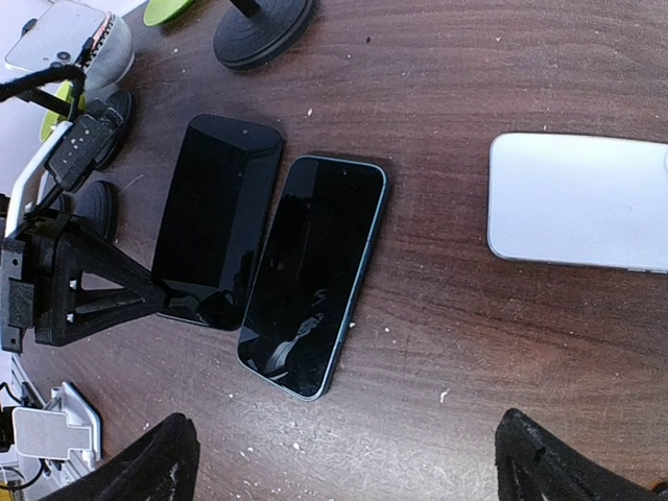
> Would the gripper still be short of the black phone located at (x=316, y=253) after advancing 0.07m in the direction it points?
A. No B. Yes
B
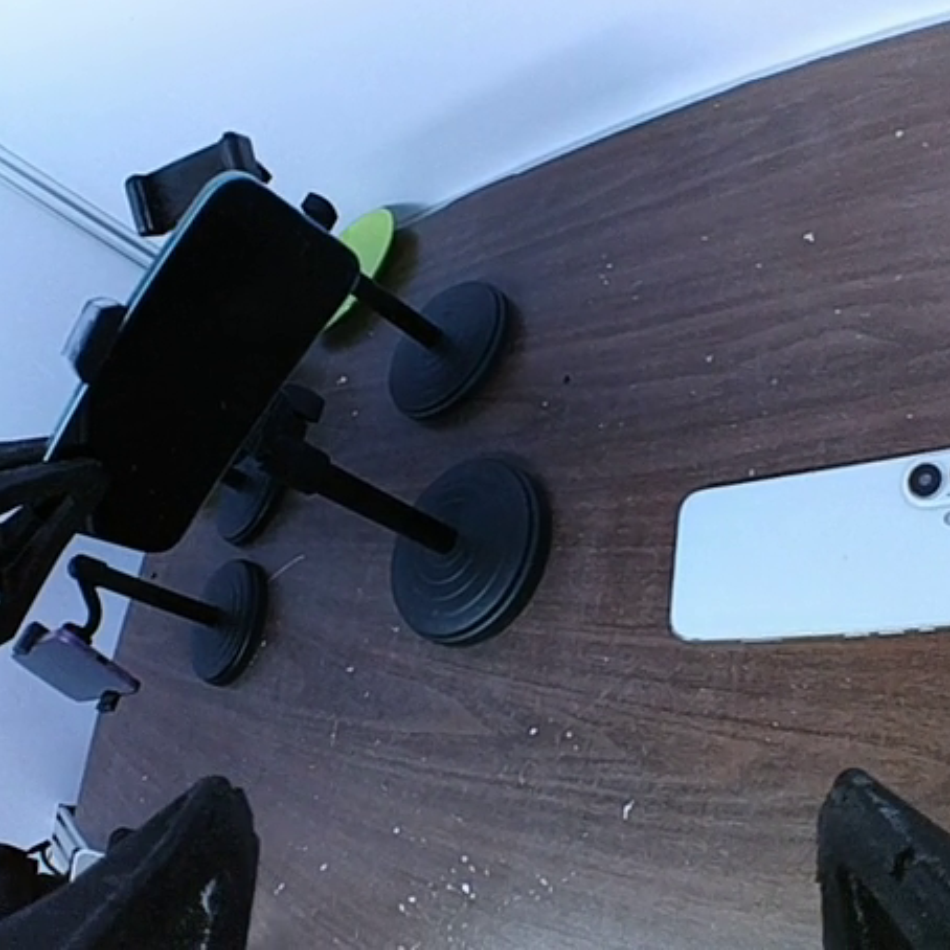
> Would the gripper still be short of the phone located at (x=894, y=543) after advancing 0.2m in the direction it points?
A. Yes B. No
B
